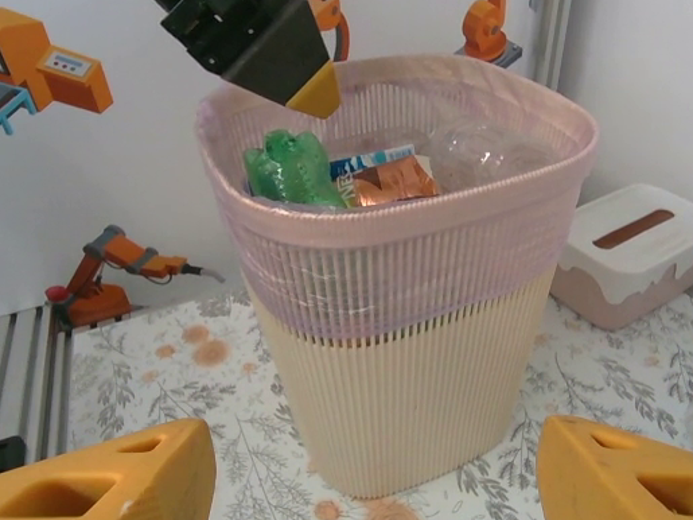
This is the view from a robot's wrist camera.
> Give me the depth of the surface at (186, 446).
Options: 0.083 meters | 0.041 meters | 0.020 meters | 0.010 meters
0.083 meters
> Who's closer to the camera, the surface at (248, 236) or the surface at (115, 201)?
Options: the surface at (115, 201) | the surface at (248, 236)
the surface at (248, 236)
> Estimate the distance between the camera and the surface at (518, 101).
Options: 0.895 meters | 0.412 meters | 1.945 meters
0.412 meters
